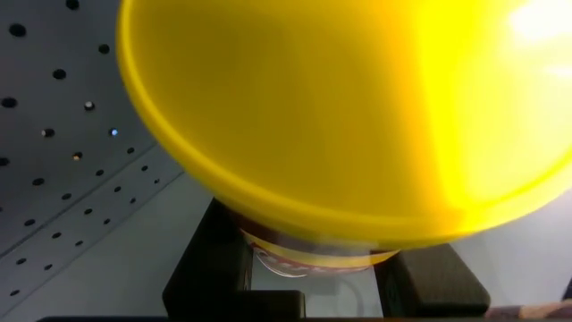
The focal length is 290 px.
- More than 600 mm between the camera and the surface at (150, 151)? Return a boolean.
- false
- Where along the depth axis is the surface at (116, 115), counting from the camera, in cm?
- Its depth is about 20.4 cm.
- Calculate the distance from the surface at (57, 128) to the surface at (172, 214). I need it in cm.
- ~11.0 cm
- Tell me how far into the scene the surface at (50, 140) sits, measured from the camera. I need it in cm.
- Estimated at 18.1 cm.
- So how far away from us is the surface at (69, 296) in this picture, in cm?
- 22.7 cm from the camera.
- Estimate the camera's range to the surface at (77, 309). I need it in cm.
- I'd say 22.2 cm.
